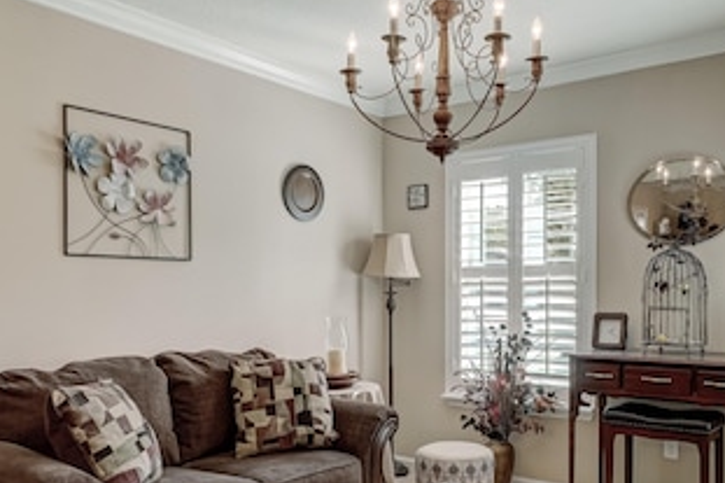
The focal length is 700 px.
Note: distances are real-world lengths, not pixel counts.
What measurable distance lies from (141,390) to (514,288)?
239 centimetres

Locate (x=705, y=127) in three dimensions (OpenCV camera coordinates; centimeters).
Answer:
(187, -61, 380)

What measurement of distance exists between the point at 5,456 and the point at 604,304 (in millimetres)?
3171

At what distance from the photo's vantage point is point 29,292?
124 inches

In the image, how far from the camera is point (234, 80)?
13.7 feet

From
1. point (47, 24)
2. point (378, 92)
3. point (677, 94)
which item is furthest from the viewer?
point (378, 92)

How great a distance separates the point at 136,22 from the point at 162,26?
0.46 feet

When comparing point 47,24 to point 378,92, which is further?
point 378,92

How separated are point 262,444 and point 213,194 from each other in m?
1.46

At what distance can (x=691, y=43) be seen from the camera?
385 cm

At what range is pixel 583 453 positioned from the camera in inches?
160

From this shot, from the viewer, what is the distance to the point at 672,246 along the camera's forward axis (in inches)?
150

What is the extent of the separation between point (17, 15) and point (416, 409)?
3299 mm

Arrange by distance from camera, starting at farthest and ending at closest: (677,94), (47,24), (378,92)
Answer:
(378,92)
(677,94)
(47,24)

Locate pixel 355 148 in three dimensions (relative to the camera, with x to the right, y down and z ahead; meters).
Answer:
(-0.04, -0.63, 4.97)

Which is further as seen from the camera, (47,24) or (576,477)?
(576,477)

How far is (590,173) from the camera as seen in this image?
13.7 feet

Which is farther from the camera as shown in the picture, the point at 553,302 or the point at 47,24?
the point at 553,302

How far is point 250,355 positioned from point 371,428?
82 centimetres

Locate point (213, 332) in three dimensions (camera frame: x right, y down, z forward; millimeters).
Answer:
(-834, 525, 3912)

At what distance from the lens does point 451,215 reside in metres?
4.78

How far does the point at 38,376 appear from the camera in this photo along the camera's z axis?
2.93 m

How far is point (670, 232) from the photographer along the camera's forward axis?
3.81 metres
